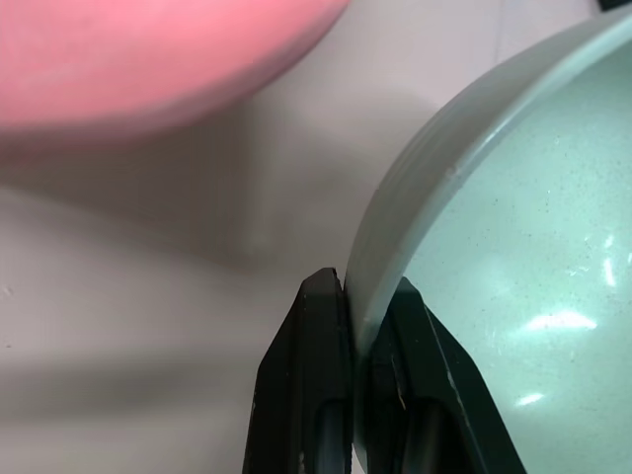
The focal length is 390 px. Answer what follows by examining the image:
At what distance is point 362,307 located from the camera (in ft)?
0.22

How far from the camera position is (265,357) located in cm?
6.6

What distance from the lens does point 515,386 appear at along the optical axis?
132 mm

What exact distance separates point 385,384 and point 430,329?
0.01m

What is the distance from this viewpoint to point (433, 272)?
0.11 metres

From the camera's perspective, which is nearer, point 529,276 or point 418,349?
point 418,349

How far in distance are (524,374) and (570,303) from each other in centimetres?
2.9

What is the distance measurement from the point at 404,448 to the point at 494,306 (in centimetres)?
7.4

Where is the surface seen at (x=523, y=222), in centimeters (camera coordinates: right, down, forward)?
(6.5, -0.4, 11.7)

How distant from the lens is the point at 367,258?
0.237 feet

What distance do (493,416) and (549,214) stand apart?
8.3cm

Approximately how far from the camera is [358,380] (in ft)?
0.23

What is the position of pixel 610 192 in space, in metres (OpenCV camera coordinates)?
(0.091, -0.014, 0.116)

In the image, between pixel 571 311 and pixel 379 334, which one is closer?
pixel 379 334

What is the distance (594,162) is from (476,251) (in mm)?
43

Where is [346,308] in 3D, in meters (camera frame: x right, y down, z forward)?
(0.007, 0.014, 0.075)

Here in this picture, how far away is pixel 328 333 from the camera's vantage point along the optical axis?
0.07 meters

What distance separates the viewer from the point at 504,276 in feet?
0.39

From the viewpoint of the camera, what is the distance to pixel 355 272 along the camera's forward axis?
0.254 ft

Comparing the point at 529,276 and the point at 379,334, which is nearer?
the point at 379,334

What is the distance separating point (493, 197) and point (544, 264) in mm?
33
